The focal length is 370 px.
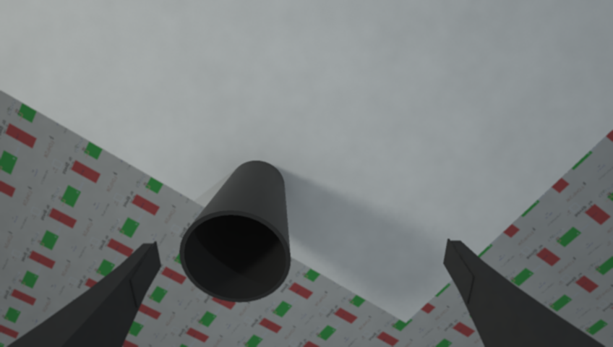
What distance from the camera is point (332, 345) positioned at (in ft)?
4.380

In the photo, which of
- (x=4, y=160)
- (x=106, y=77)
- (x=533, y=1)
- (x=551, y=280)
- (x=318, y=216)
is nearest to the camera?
(x=533, y=1)

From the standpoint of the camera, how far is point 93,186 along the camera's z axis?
108.6 centimetres

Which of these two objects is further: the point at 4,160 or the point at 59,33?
the point at 4,160

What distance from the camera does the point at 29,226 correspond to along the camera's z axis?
3.749 ft

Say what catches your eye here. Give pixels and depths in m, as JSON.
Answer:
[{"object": "cup", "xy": [241, 242], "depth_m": 0.293}]

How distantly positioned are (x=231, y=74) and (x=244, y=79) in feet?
0.035

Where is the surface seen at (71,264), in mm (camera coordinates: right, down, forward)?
(-770, 297, 1199)

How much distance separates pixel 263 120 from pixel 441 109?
0.486 ft

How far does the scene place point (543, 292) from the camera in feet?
4.039

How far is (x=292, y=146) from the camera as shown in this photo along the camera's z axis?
0.317m

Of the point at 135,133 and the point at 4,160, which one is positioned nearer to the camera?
the point at 135,133

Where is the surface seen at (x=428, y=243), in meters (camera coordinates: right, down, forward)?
(0.118, 0.068, 0.355)

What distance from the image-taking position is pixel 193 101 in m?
0.302

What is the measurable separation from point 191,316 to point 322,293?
47.0 centimetres

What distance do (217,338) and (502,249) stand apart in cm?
102.4

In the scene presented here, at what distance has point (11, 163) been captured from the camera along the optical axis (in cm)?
105.9

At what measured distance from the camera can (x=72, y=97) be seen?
30.1cm
